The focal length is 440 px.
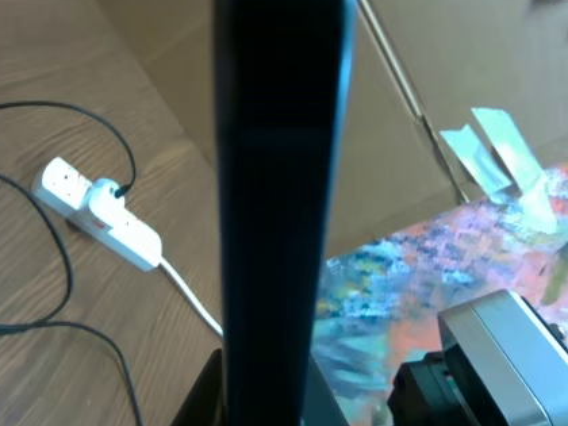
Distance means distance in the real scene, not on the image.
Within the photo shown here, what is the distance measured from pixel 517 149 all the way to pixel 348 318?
566 mm

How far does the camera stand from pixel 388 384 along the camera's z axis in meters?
1.273

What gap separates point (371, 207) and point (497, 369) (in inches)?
35.39

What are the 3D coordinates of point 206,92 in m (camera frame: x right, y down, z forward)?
(-0.166, -0.254, 0.921)

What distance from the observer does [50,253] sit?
1.633 feet

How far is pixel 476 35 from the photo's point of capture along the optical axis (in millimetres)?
839

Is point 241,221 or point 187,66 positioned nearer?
point 241,221

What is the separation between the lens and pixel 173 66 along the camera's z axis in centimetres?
90.1

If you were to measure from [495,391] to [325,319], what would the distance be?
1.095 meters

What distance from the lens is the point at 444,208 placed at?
1.000 metres

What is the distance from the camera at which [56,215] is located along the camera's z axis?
0.528 m

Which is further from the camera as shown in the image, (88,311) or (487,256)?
(487,256)

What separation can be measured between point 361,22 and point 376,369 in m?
0.904

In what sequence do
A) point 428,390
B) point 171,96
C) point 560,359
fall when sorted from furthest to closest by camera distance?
1. point 171,96
2. point 428,390
3. point 560,359

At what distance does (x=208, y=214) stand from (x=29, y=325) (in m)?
0.481

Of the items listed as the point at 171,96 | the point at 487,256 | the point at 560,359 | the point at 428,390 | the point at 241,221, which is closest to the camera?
the point at 241,221

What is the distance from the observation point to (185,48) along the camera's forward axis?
2.901ft

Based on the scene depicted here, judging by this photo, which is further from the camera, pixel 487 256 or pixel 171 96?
pixel 487 256

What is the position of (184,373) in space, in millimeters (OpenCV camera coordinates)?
(-143, 230, 614)

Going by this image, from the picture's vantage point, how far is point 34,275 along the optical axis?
0.465 metres

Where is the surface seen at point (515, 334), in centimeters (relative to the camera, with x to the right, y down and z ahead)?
(6.5, 3.5, 13.0)

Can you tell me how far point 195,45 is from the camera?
881 millimetres

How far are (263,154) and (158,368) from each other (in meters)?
0.598
